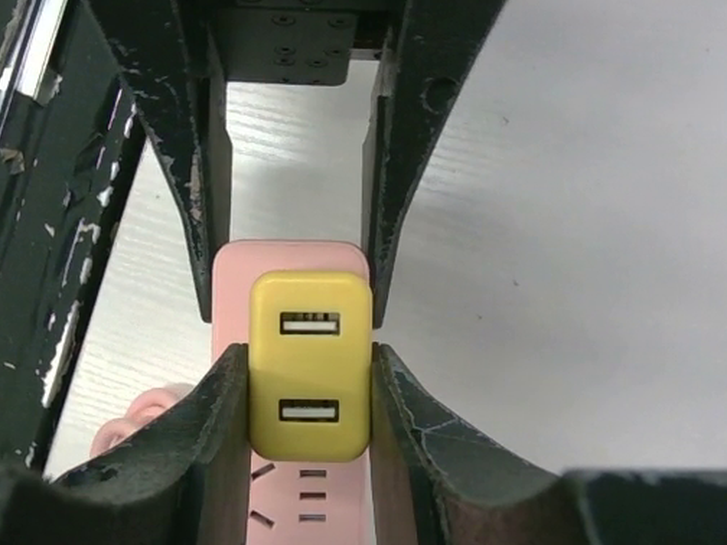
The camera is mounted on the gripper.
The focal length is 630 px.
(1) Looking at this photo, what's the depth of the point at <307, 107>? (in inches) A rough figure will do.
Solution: It's about 11 inches away.
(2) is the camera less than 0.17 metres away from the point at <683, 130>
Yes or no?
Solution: No.
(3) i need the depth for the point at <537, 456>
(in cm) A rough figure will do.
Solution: About 26 centimetres.
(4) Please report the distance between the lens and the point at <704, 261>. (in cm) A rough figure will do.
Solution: Maybe 27 centimetres.
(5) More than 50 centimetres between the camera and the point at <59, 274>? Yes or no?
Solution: No.
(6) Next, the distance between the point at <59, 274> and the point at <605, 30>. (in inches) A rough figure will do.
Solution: Best guess: 10 inches.
